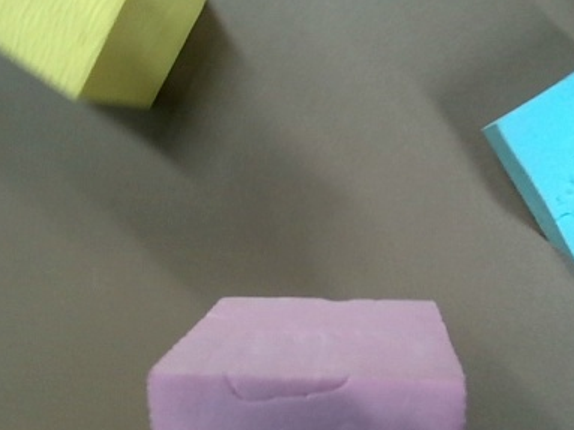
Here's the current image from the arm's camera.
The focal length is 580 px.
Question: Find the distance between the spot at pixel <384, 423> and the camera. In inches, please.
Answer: 4.3

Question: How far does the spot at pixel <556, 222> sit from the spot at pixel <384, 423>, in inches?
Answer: 5.1

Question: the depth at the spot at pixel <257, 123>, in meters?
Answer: 0.285

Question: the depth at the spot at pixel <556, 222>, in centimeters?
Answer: 20.3

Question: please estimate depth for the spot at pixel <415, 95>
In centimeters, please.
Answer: 26.6

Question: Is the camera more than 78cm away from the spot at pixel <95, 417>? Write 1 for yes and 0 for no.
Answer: 0

